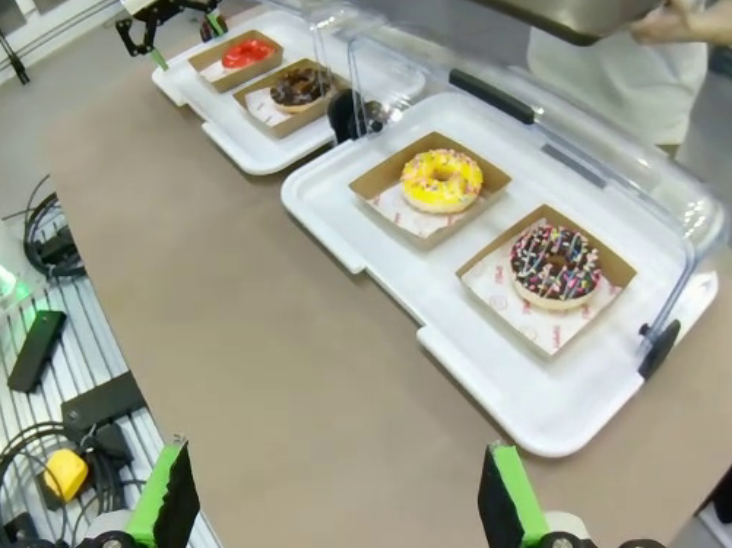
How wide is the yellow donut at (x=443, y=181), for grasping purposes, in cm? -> Looks like 9.1 centimetres.
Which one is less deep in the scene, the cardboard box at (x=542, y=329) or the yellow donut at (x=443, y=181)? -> The cardboard box is closest.
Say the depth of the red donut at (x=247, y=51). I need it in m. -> The camera is 0.850 metres from the red donut at (x=247, y=51).
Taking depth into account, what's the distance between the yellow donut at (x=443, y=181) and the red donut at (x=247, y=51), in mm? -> ~485 millimetres
